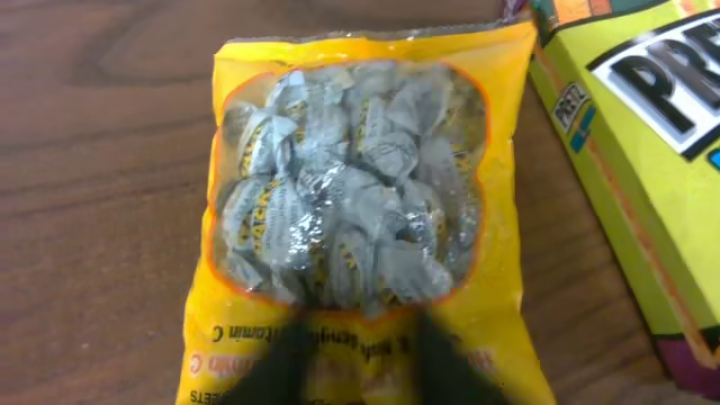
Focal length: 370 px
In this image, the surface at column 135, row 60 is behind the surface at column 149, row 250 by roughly 2.8 cm.
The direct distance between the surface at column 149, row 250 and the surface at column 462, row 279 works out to 11.0 cm.
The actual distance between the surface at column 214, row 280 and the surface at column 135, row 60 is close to 12.9 cm.
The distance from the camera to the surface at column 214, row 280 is 7.9 cm.
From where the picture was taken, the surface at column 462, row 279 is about 7.8 cm away.
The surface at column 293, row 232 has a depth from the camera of 7.9 cm.
